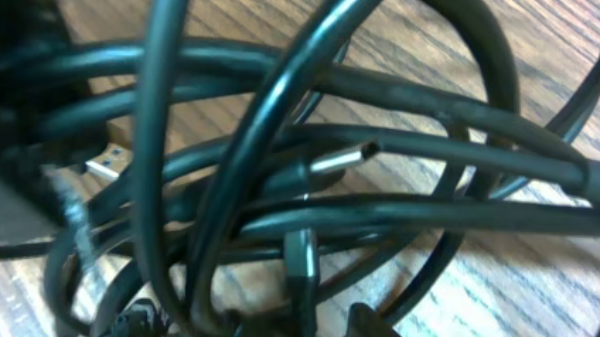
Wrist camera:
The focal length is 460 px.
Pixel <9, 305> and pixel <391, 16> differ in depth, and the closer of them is pixel <9, 305>.
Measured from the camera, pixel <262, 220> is 7.0 centimetres away.
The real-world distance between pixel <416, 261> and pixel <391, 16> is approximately 8.7 centimetres.
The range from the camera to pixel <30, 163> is 5.6 centimetres.
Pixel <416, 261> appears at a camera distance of 14.4 centimetres.
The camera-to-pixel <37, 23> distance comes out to 5.4 centimetres.
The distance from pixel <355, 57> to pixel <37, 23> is 12.4 centimetres.
